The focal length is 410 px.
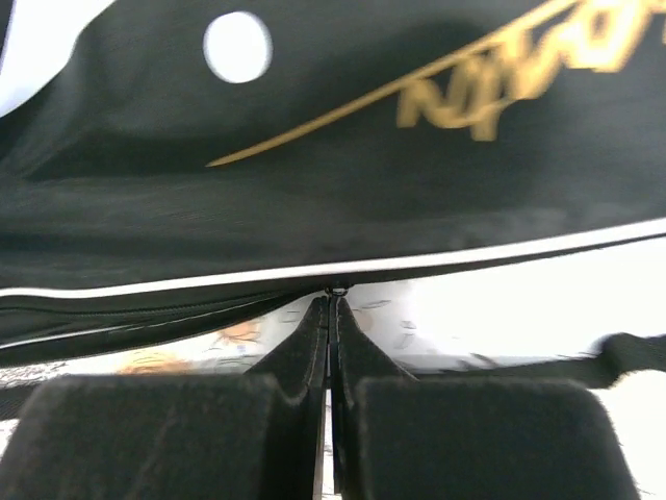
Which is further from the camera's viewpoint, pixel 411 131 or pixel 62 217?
pixel 62 217

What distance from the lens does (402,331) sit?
0.493 feet

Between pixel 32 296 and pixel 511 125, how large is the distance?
17.7 cm

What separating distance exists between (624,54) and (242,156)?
110 millimetres

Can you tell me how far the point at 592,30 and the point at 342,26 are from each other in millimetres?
65

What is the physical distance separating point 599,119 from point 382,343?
99 millimetres

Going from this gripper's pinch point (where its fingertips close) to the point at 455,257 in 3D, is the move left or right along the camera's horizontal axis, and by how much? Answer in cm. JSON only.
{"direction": "right", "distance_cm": 4.1}

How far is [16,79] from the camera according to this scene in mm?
128

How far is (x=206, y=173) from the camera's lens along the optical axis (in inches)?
5.30

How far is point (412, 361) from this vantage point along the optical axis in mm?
153

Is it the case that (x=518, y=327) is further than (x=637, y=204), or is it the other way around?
(x=518, y=327)

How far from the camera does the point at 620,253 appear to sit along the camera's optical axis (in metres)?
0.128

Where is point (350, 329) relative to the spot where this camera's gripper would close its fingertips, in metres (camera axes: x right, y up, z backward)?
(0.006, -0.001, 0.040)

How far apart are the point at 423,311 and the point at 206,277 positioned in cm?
7.9

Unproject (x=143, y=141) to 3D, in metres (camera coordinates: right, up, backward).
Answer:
(-0.062, 0.037, -0.131)

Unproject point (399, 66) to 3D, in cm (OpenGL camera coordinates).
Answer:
(1.9, 5.4, -11.6)

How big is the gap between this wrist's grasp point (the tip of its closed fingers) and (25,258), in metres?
0.116

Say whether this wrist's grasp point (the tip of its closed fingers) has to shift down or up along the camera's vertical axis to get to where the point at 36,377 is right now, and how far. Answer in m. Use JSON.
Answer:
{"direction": "down", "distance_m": 0.035}

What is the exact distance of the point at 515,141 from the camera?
0.392ft

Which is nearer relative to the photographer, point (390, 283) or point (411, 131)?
point (411, 131)

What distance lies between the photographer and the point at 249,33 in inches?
4.55

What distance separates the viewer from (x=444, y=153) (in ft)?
0.408

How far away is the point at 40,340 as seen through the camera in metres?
0.164

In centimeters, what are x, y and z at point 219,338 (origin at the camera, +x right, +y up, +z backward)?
(-4.6, -3.4, -16.6)

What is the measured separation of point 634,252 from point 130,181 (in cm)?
16.6
